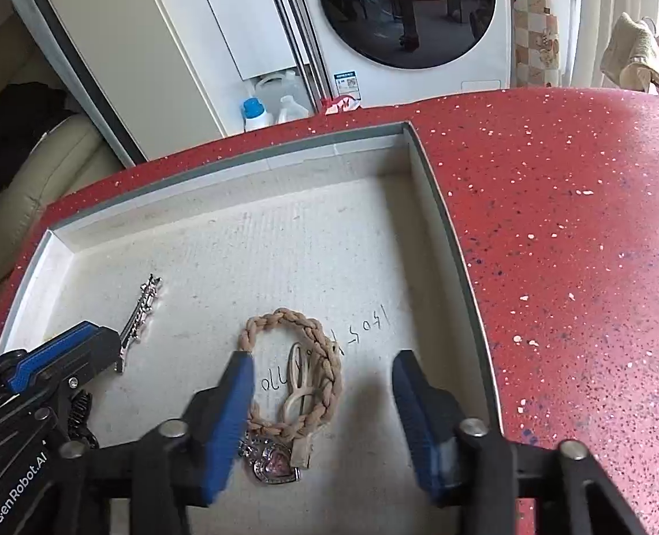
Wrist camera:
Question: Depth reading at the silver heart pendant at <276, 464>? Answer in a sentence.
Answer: I'd say 12.2cm.

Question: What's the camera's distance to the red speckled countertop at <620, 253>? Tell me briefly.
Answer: Roughly 14.3cm from the viewpoint.

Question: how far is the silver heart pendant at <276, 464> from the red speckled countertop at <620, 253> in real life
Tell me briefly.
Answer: Roughly 19.6cm.

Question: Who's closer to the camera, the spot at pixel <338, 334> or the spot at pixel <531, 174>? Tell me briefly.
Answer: The spot at pixel <338, 334>, by the look of it.

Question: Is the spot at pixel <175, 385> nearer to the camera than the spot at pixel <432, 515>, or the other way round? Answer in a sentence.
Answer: I'd say the spot at pixel <432, 515>.

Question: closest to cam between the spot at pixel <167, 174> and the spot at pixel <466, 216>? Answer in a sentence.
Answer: The spot at pixel <466, 216> is closer to the camera.

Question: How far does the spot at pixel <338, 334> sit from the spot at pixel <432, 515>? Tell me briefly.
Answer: Looks like 8.7cm.

